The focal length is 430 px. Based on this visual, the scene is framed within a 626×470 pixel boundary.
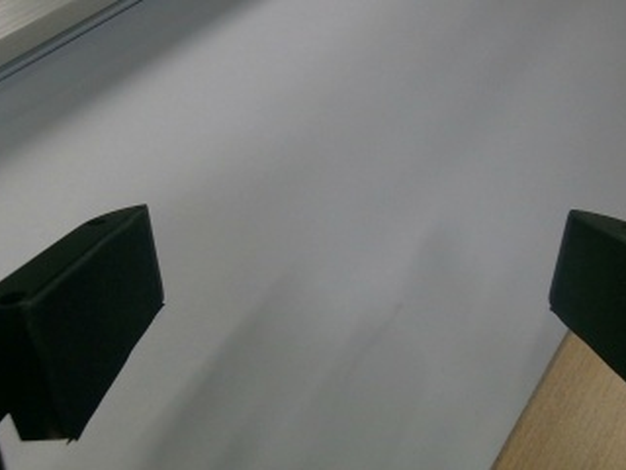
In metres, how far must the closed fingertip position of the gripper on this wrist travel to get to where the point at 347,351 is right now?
0.037

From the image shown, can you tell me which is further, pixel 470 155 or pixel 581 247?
pixel 470 155

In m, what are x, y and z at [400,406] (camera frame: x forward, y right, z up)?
(0.119, 0.025, -0.048)

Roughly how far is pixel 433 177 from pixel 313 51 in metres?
0.087

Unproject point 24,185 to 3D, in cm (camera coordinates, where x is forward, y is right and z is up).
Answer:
(16.1, -10.8, 1.9)

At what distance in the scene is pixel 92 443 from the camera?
4.56 inches

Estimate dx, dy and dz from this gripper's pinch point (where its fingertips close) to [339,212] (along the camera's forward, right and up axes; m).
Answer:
(0.041, -0.004, 0.010)

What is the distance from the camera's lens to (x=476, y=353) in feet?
0.414

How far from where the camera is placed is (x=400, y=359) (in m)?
0.125

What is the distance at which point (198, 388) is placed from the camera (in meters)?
0.122

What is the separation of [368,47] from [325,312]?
133 mm

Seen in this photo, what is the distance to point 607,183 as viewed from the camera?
0.518ft

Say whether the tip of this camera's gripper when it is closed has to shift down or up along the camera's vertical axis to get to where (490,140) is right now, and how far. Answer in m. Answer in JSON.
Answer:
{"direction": "up", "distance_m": 0.041}

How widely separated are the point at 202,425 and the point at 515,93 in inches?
7.04

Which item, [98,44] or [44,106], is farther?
[98,44]

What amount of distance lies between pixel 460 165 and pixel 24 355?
0.486ft

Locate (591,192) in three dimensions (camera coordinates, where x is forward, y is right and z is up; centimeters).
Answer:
(15.5, 10.5, 1.6)

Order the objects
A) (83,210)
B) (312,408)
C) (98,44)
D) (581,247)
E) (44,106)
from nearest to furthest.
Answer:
1. (581,247)
2. (312,408)
3. (83,210)
4. (44,106)
5. (98,44)

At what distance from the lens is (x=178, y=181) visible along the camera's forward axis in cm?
16.1

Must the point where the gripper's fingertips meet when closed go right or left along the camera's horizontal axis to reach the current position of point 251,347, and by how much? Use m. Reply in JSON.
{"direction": "left", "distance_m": 0.032}

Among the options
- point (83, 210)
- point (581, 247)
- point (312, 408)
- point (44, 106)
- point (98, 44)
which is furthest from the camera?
point (98, 44)

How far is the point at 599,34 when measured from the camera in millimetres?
205

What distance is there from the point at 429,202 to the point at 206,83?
11.0 centimetres

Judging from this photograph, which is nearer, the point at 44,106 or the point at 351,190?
the point at 351,190

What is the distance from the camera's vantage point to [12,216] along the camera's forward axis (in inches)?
6.05

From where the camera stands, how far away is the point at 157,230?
150 millimetres

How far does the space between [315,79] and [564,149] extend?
0.108 m
